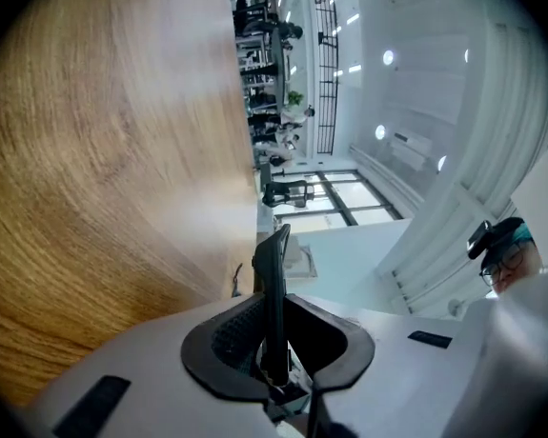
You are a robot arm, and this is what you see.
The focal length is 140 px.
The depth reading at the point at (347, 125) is 18 feet.
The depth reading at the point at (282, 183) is 7 feet.
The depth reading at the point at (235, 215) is 1 foot.
